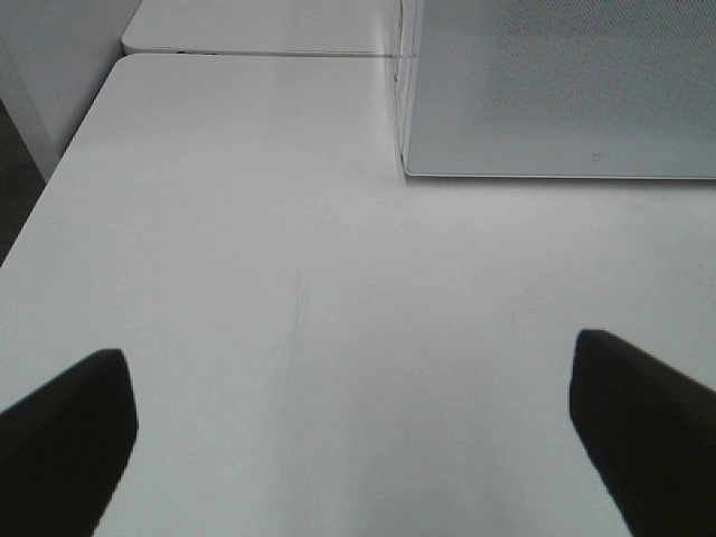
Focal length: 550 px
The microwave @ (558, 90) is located 42 cm from the end effector's fingertips.
